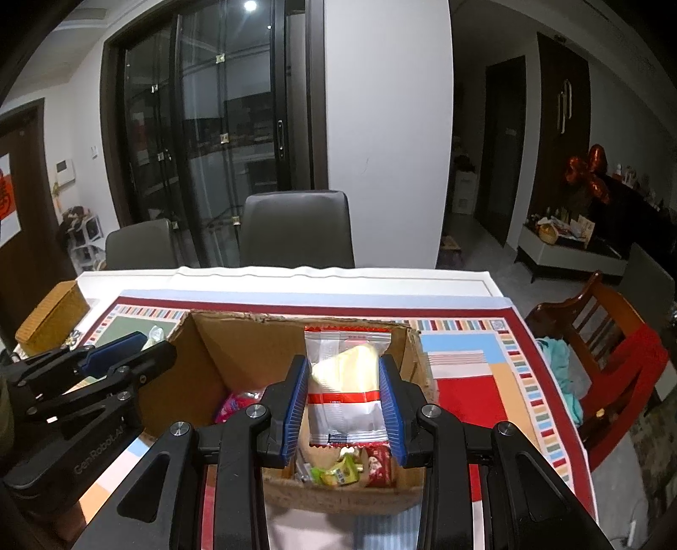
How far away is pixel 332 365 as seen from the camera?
12.0cm

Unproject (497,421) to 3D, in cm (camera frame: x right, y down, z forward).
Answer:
(20.7, 17.4, 27.3)

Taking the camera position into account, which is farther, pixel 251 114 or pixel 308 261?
pixel 251 114

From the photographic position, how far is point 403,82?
874 millimetres

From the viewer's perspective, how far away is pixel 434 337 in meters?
0.414

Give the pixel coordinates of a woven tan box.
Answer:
(53, 313)

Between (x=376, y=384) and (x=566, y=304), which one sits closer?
(x=376, y=384)

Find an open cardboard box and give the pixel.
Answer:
(204, 338)

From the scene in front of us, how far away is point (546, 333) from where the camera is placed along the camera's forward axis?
559 mm

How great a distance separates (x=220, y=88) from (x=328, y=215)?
107.8 centimetres

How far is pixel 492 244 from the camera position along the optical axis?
2.437m

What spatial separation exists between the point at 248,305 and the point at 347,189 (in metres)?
0.907

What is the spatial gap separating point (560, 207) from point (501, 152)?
975mm

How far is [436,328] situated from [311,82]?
1.173 m

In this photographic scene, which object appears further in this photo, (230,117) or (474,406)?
(230,117)

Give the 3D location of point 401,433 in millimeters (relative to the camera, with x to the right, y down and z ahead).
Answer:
(18, 43, 69)

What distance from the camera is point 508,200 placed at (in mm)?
2214

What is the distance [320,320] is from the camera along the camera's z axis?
0.778ft

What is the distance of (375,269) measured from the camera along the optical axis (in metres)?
0.600
